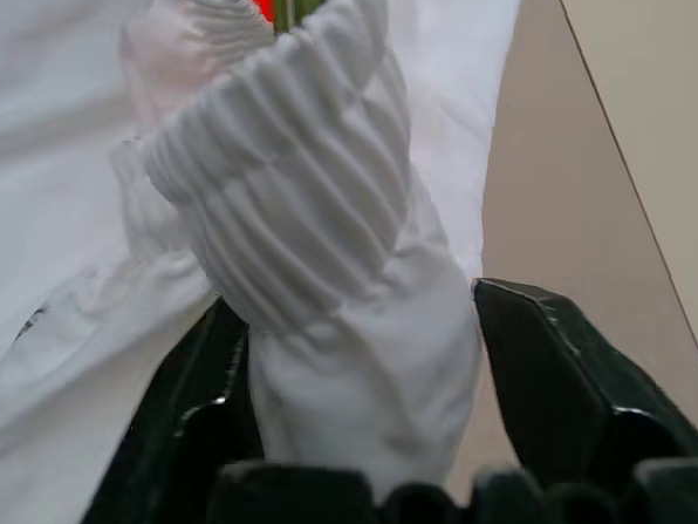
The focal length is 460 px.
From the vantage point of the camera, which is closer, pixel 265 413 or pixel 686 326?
pixel 265 413

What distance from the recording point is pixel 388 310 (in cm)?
6.4

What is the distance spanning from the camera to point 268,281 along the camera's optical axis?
6.2 cm

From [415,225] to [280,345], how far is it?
0.090 ft

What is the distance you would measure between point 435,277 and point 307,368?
0.080 ft

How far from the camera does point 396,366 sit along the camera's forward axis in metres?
0.063

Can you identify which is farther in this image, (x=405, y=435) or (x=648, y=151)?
(x=648, y=151)

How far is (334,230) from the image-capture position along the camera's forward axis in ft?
0.199

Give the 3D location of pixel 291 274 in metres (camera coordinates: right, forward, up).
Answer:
(-0.008, 0.061, -0.002)

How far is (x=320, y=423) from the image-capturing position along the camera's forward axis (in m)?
0.064

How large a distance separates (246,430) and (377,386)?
0.018 m

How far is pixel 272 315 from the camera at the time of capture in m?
0.065

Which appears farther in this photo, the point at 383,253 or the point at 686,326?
the point at 686,326

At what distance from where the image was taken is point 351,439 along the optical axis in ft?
0.207

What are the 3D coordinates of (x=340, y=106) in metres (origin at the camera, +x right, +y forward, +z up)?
(-0.001, 0.061, 0.021)

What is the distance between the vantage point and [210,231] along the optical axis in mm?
62

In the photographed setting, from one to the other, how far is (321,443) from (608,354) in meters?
0.042

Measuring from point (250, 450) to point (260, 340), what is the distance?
0.015m

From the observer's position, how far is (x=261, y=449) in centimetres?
6.4

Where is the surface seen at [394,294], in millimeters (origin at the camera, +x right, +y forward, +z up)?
(6, 66, -5)

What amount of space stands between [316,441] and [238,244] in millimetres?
29
